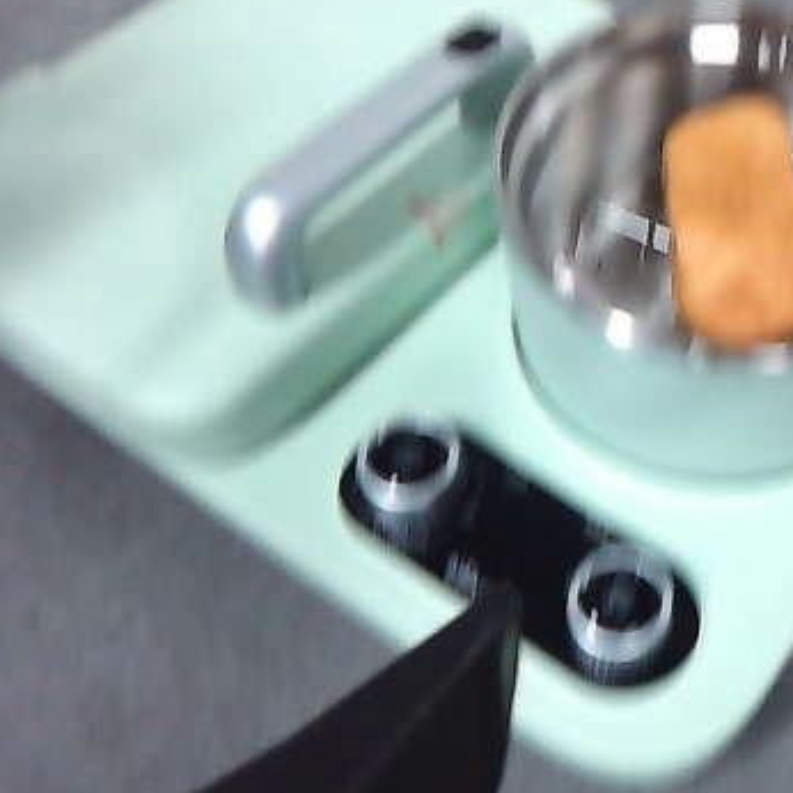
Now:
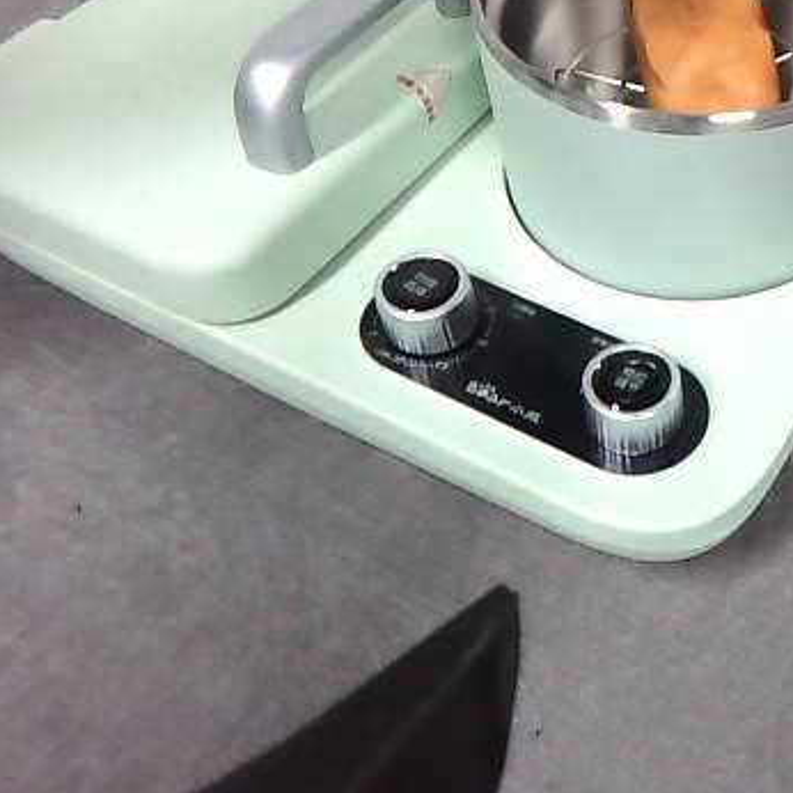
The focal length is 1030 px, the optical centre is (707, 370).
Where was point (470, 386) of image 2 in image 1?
[452, 558]
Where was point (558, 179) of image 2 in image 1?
[567, 361]
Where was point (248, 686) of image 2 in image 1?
out of view
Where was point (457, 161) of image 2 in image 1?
[464, 288]
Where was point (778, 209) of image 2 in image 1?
out of view
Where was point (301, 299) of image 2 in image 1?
[282, 438]
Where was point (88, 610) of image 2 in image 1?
[33, 744]
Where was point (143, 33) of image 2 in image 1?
[141, 104]
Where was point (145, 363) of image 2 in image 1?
[117, 453]
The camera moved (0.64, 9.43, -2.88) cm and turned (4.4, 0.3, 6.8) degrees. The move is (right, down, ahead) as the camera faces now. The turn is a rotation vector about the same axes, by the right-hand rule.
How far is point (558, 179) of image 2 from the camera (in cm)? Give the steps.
Same point in image 1: (567, 361)
Lens distortion: small
With the camera's turn undone = (567, 361) rotated by (-4.4, -0.3, -6.8) degrees = (566, 457)
Shift in y = 457 - 179 = 278 px
Pixels from centre = 457 - 370 = 87 px
Depth = (focal length * move down - pixels from centre * move ahead) / shift = (1030 * 9.43 - 87 * (-2.88)) / 278 = (9712.9 - (-250.56)) / 278 = 9963.46 / 278 = 35.8 cm
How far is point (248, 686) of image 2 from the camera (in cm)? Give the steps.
Same point in image 1: out of view, so can't triangulate
Depth: about 35.1 cm
